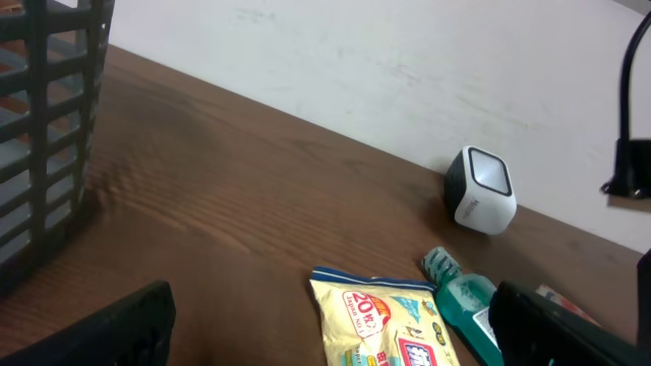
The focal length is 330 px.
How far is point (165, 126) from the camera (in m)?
0.428
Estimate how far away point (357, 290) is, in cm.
28.6
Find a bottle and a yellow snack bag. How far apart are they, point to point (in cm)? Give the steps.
Bottle: at (466, 290), depth ≈ 32.4 cm
Yellow snack bag: at (382, 326), depth ≈ 25.6 cm
Gap in the image plane ≈ 9.4 cm
Depth gap = 32.4 − 25.6 = 6.8 cm
Straight-line distance = √(gap in the image plane² + depth gap²) = √(9.4² + 6.8²) = 11.6 cm
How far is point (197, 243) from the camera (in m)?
0.301
